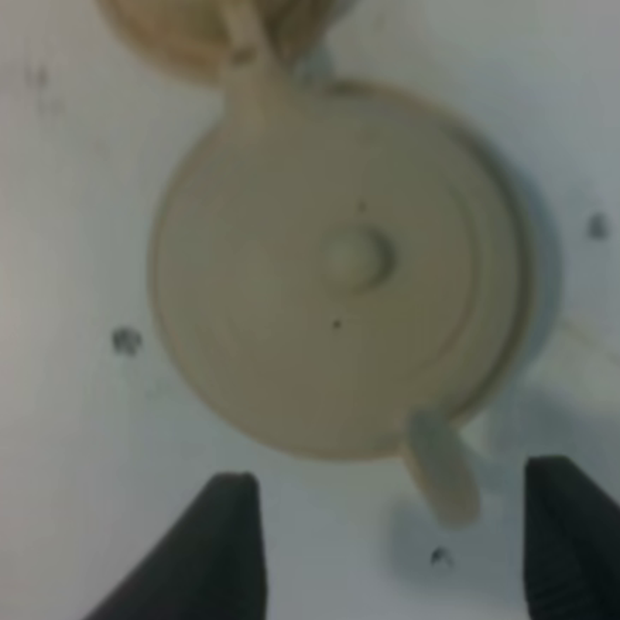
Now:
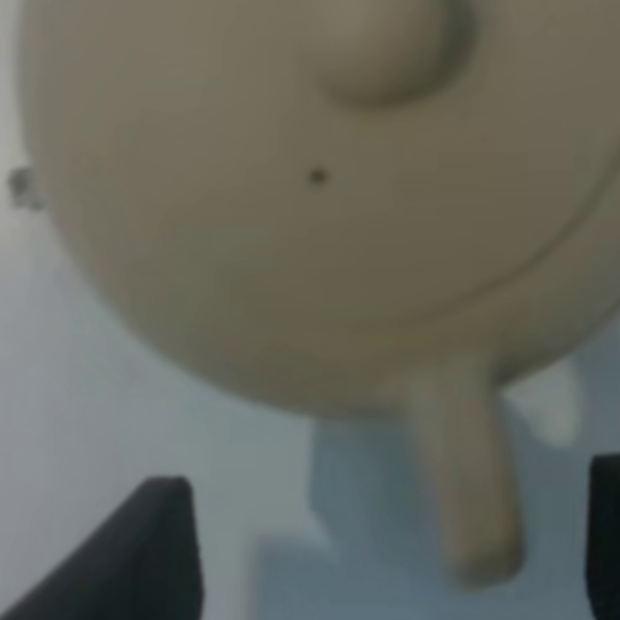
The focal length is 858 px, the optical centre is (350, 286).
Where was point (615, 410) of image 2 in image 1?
[496, 454]
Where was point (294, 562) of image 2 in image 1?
[292, 578]
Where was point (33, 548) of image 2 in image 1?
[109, 583]
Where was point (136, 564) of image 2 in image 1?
on the gripper
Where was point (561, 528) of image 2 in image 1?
[469, 538]
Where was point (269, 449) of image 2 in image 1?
[271, 498]
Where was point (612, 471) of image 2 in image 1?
on the gripper
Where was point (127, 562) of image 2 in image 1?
on the gripper
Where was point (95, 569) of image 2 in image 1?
on the gripper
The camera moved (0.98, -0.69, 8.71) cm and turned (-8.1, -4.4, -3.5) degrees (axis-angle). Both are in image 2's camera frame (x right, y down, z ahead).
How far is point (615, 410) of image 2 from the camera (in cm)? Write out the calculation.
In image 1: (496, 454)
Lens distortion: small
With the camera's turn undone = (496, 454) rotated by (8.1, 4.4, 3.5) degrees = (555, 343)
Shift in y = 343 - 410 = -67 px
Pixels from centre = 343 - 286 = 57 px
Depth = (focal length * move down - pixels from centre * move ahead) / shift = (858 * (-0.69) - 57 * 8.71) / (-67) = (-592.02 - 496.47) / (-67) = -1088.49 / (-67) = 16.2 cm
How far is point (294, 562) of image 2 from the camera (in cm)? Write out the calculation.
In image 1: (292, 578)
Lens distortion: small
With the camera's turn undone = (292, 578) rotated by (8.1, 4.4, 3.5) degrees = (346, 446)
Shift in y = 446 - 562 = -116 px
Pixels from centre = 446 - 286 = 160 px
Depth = (focal length * move down - pixels from centre * move ahead) / shift = (858 * (-0.69) - 160 * 8.71) / (-116) = (-592.02 - 1393.6) / (-116) = -1985.62 / (-116) = 17.1 cm
